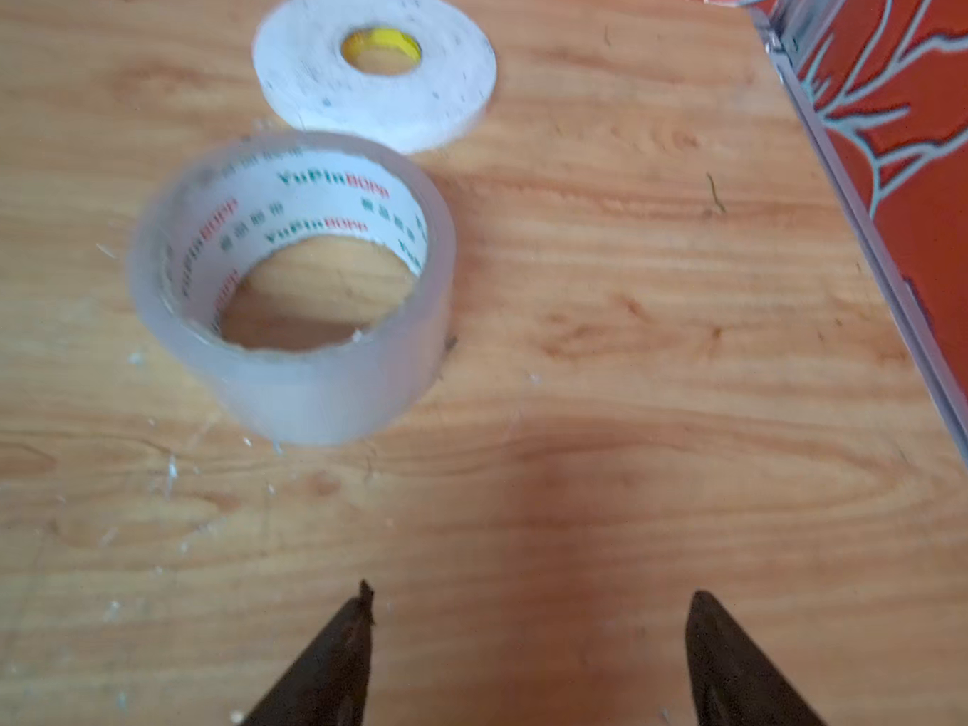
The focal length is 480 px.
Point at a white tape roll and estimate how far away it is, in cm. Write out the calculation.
Pixel: (374, 65)
Edge pixels: (256, 36), (492, 90)
Size in the image = sqrt((492 - 256)**2 + (90 - 36)**2) = 242 px
Physical size ~ 12.5 cm
Depth = focal length * physical size / size in the image = 480 * 12.5 / 242 = 24.8 cm
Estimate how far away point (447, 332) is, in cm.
18.2
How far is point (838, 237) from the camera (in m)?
0.27
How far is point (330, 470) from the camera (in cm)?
16.2
